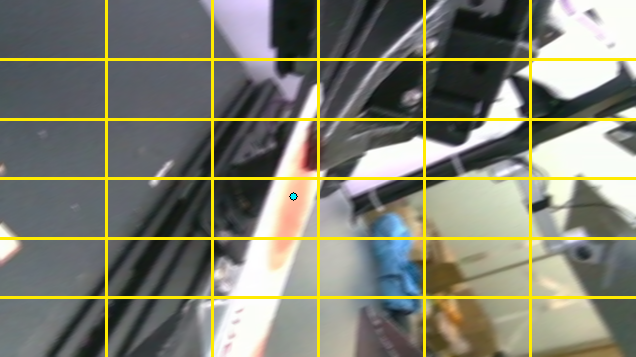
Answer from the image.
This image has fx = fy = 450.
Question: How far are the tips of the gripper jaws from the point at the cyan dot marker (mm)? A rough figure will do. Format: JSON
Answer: {"estimate_mm": 43}

